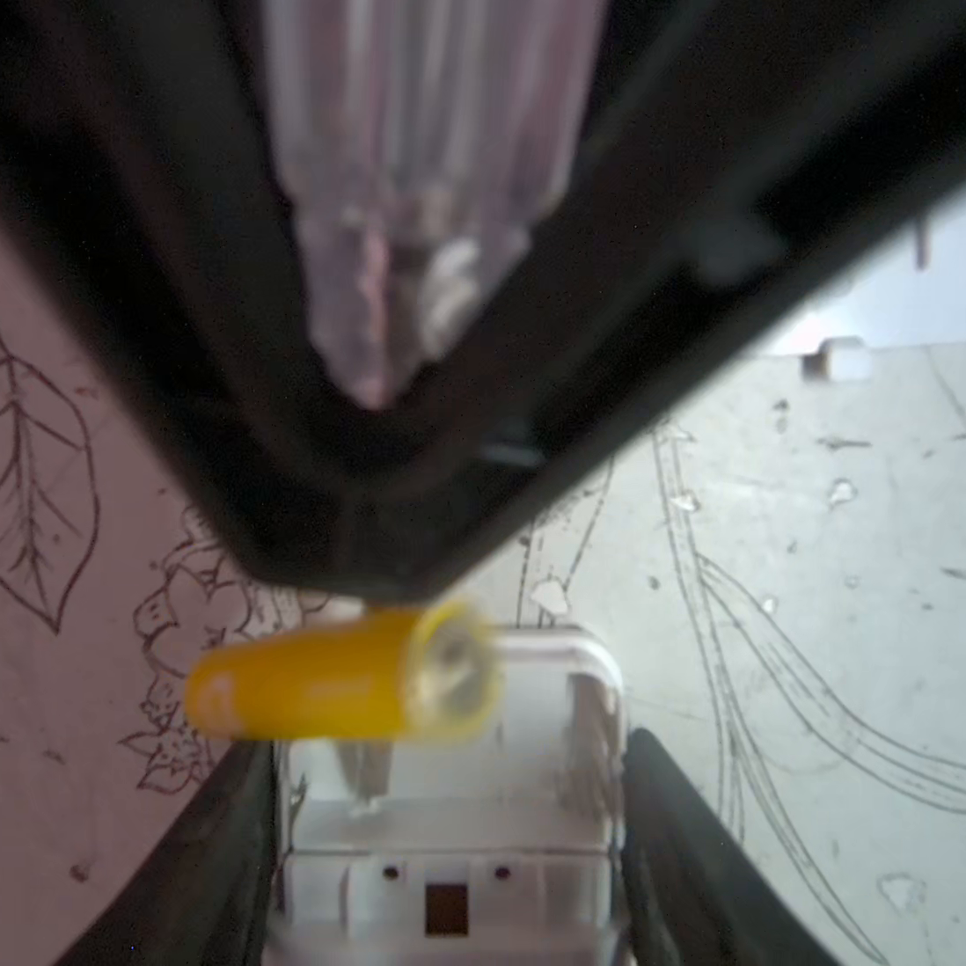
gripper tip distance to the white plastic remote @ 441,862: 1.2cm.
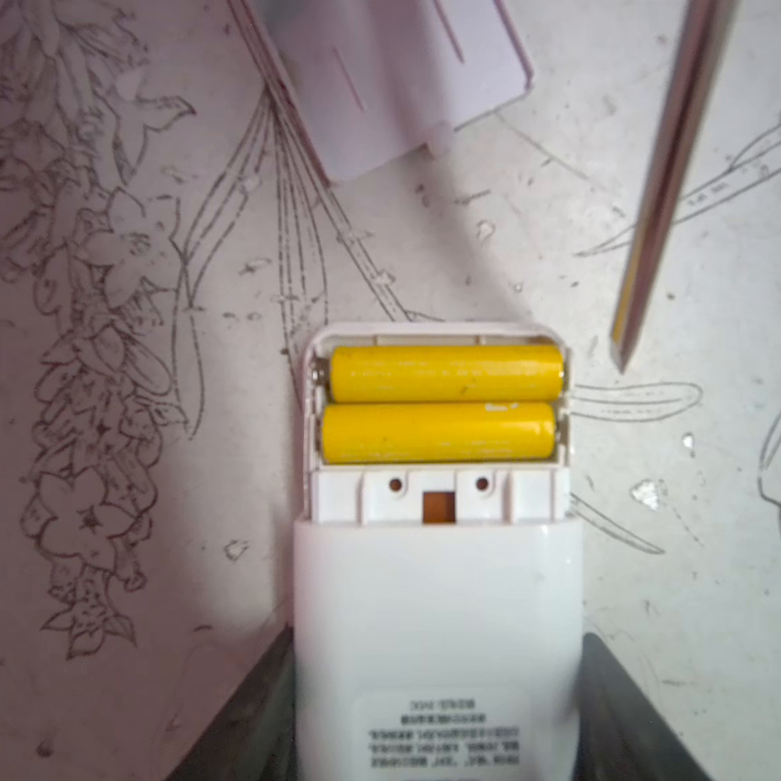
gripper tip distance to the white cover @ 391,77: 11.4cm.
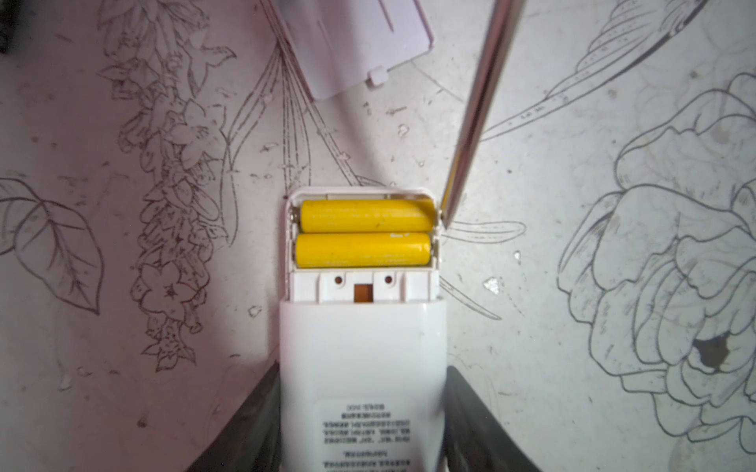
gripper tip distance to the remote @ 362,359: 2.0cm.
